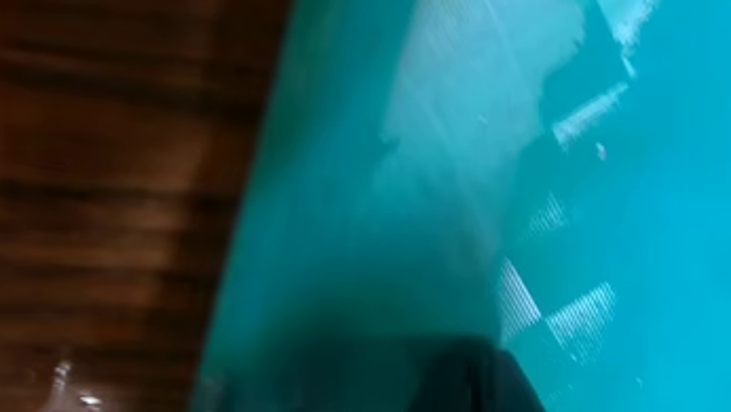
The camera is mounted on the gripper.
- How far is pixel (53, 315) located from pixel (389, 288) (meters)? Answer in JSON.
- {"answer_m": 0.040}
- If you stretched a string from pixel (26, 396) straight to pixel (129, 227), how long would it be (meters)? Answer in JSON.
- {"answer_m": 0.026}
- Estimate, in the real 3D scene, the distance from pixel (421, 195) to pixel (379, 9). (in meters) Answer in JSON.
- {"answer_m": 0.024}
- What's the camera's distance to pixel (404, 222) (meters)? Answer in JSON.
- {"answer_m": 0.090}
